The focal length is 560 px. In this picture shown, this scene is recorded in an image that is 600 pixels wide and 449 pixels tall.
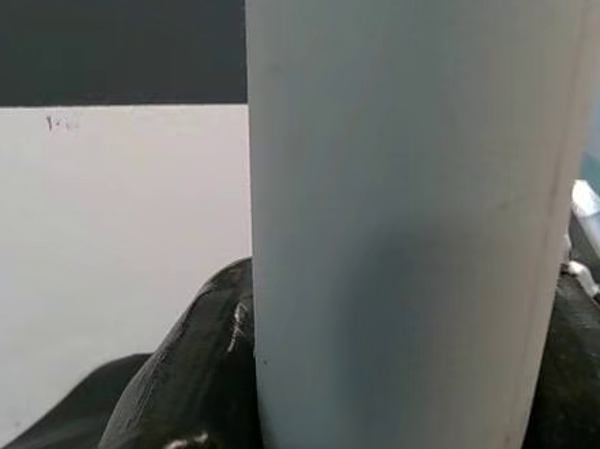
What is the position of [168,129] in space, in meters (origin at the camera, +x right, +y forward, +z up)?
(-0.154, 0.646, 0.109)

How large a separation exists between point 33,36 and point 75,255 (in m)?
0.22

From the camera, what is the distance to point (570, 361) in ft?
0.20

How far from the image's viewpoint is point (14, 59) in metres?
0.51

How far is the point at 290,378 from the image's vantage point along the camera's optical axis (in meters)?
0.06

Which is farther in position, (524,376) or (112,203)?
(112,203)

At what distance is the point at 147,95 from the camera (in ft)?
2.04

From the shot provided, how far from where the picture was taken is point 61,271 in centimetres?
56.5

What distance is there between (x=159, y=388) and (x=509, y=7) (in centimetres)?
5.5

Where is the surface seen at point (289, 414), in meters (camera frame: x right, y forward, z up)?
(-0.001, 0.063, -0.021)

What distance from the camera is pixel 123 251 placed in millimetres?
616

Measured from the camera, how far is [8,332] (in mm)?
531

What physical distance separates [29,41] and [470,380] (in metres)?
0.57

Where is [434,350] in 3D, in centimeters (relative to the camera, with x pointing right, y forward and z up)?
(1.4, 5.5, -1.3)

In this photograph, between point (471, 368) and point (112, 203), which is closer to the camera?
point (471, 368)

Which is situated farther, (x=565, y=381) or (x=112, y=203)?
(x=112, y=203)

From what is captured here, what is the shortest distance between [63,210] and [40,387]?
0.18m

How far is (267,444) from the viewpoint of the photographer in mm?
65

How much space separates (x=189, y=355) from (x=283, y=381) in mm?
11

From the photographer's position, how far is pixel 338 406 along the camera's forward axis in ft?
0.19
